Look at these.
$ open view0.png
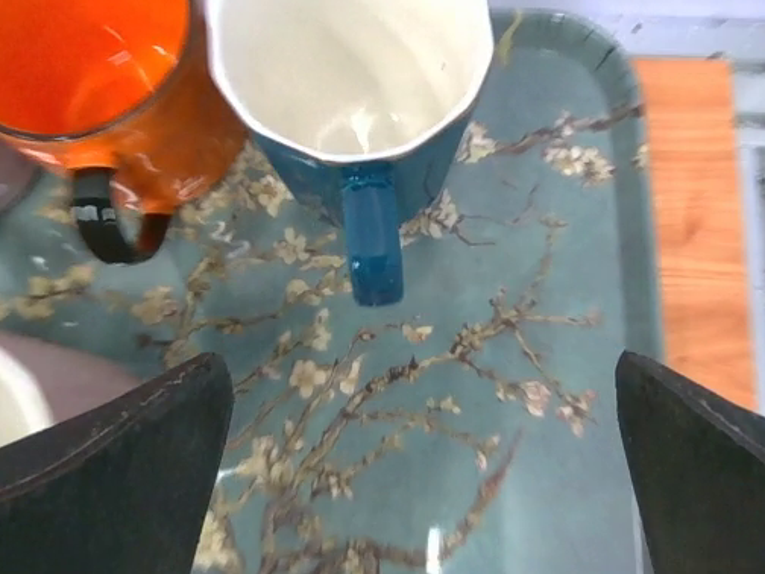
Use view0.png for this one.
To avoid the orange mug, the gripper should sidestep right.
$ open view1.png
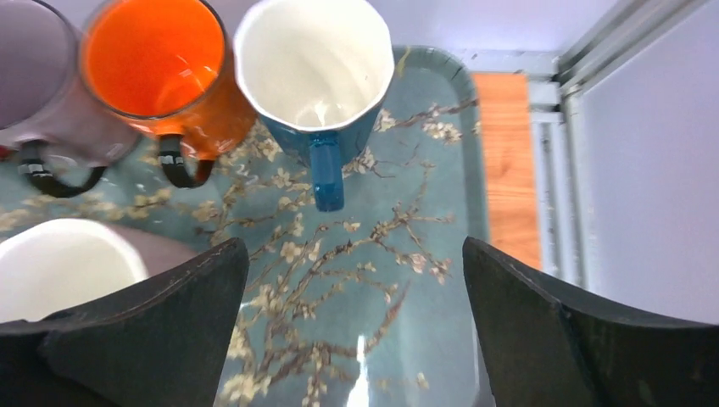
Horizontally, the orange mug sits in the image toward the left.
